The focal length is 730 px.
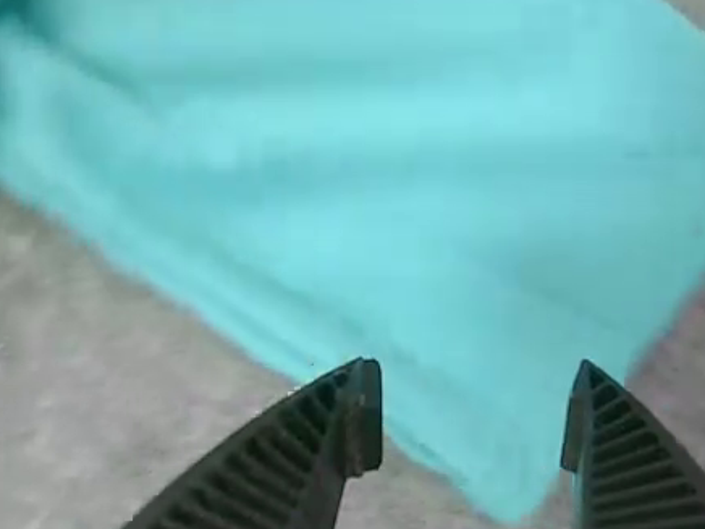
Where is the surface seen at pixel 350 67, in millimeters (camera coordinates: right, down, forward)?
(-1, -54, 200)

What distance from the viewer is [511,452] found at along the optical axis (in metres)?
0.209

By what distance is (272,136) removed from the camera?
0.198 metres

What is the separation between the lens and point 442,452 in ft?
0.684

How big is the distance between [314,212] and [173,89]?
48 mm

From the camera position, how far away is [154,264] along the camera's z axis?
0.643ft

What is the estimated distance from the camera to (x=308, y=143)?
19.9cm

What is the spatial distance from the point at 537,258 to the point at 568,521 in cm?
7.9

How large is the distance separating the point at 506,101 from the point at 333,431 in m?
0.124

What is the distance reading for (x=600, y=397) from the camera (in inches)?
4.83

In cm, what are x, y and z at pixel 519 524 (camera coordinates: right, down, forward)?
(4.9, 7.7, 21.1)

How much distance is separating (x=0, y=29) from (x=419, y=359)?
0.445ft

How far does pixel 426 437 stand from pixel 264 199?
81 millimetres

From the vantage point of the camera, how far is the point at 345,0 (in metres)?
0.199

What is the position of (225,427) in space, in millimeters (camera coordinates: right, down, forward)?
(-35, 45, 208)

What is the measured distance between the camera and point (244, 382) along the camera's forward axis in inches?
8.15

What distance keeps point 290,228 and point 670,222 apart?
0.110 meters

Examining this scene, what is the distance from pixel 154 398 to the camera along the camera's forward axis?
0.206 m
